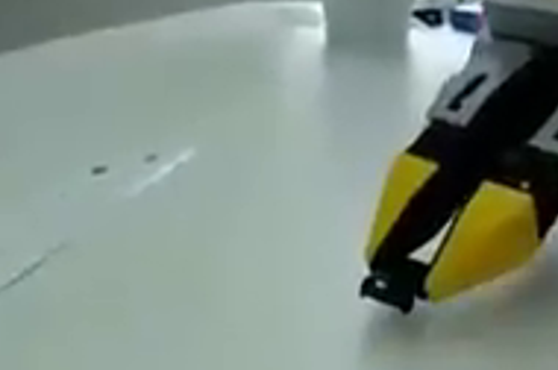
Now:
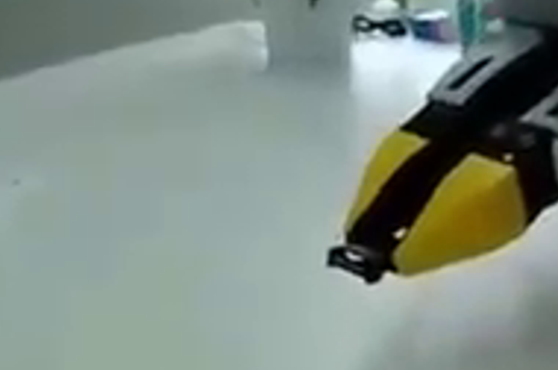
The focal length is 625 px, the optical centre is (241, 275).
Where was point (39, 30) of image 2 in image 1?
[40, 3]
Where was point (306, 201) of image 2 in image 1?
hidden
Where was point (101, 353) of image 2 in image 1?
out of view
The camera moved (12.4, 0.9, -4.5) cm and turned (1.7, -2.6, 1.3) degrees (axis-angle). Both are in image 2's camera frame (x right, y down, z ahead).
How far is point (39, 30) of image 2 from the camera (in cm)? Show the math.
Match in image 1: (40, 3)
Lens distortion: too large to triangulate
Depth by eye ≈ 265.5 cm
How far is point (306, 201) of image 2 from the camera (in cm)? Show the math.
Match in image 1: hidden, so can't triangulate
Depth by eye ≈ 37.1 cm
